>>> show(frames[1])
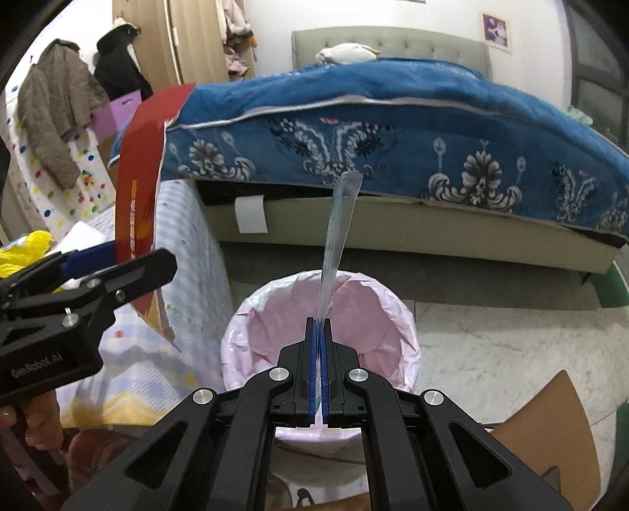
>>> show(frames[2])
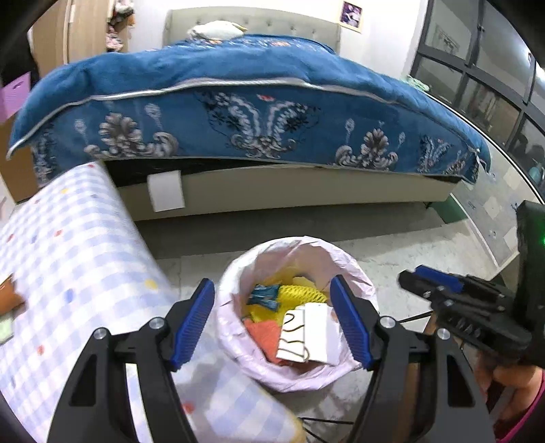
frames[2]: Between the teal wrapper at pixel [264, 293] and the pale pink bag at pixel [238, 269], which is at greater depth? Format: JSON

{"value": "teal wrapper"}

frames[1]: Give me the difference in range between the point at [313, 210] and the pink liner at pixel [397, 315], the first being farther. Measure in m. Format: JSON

{"value_m": 0.239}

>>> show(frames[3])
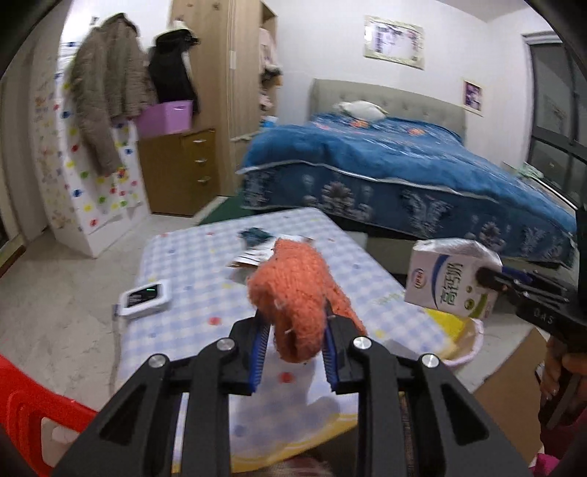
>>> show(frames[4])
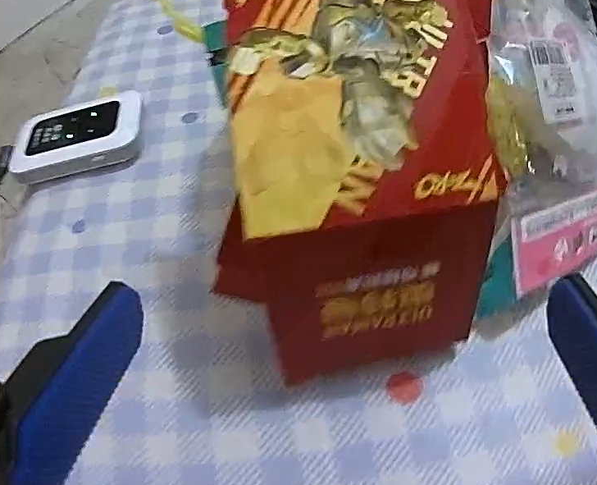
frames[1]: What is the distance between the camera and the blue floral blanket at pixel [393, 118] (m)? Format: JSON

{"value_m": 0.348}

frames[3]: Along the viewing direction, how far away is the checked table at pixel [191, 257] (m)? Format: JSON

{"value_m": 0.414}

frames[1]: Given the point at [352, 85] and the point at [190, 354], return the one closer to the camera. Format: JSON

{"value": "point at [190, 354]"}

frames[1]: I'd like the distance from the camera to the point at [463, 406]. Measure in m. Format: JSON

{"value_m": 0.431}

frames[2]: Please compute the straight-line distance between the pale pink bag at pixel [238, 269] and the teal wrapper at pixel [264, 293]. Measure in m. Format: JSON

{"value_m": 0.095}

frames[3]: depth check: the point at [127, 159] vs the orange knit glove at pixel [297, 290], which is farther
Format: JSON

{"value": "point at [127, 159]"}

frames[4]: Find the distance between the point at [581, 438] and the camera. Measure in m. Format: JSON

{"value_m": 0.183}

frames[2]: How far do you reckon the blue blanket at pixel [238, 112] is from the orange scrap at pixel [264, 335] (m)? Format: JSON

{"value_m": 0.413}

